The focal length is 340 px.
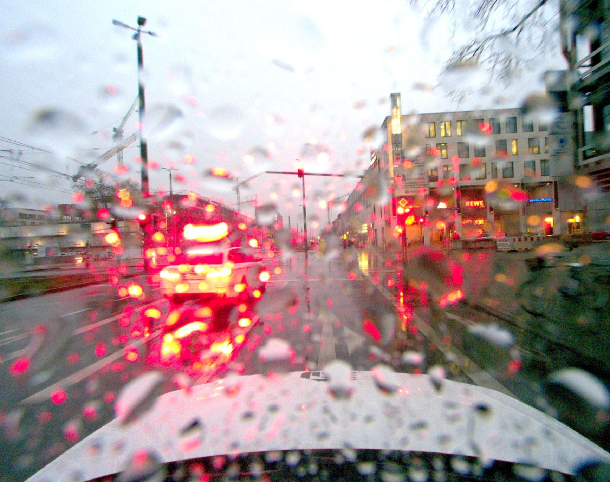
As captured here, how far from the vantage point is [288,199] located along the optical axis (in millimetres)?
49506

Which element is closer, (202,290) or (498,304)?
(498,304)

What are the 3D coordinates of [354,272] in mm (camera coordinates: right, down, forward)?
(9688, 6070, 66102)

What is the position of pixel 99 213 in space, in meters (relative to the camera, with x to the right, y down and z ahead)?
(-11.57, -1.54, 19.99)

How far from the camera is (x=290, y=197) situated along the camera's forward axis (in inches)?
1951

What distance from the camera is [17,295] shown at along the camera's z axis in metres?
10.9

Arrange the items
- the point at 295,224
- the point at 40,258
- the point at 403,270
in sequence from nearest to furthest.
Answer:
the point at 403,270
the point at 295,224
the point at 40,258

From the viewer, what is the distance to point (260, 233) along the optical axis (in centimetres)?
4950

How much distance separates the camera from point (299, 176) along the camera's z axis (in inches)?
795

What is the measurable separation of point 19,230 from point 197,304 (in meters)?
97.1

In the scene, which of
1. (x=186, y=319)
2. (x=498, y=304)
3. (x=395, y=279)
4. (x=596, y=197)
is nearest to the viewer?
(x=498, y=304)

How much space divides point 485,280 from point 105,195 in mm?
19826

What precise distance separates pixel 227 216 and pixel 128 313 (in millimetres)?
3068

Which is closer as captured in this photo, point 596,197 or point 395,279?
point 395,279

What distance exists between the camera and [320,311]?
750 centimetres

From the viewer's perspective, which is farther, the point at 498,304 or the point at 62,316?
the point at 62,316

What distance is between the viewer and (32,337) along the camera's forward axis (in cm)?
622

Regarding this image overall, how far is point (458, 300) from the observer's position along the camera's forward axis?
26.8ft

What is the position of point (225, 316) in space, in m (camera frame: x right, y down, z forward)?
(-1.79, 1.71, 7.89)

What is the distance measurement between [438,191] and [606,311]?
47.9 feet

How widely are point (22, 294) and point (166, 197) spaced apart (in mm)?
10505

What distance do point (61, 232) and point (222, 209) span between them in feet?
297

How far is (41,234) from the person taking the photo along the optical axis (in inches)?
3198
